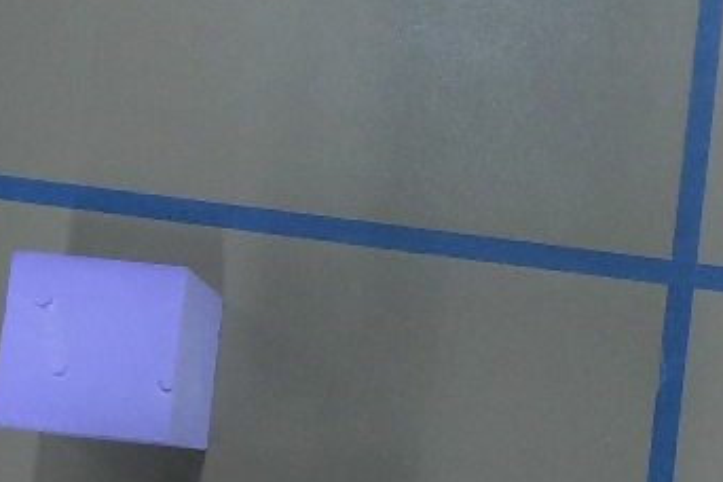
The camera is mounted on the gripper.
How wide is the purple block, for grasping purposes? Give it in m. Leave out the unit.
0.080

